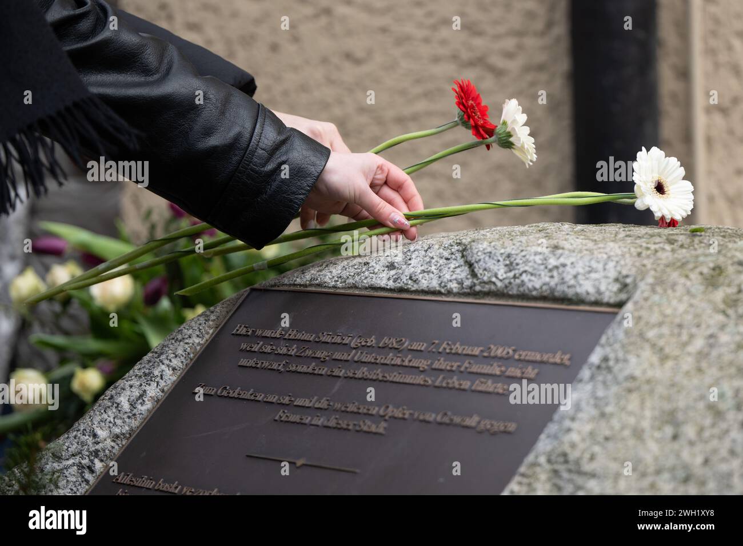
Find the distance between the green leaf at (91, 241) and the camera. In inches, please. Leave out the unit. 57.7
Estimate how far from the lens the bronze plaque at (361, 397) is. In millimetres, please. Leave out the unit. 915
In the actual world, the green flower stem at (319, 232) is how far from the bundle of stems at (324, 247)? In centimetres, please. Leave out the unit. 1.4
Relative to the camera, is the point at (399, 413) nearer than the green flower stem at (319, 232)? yep
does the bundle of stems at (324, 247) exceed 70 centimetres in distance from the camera yep
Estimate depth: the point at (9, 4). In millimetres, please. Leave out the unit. 887
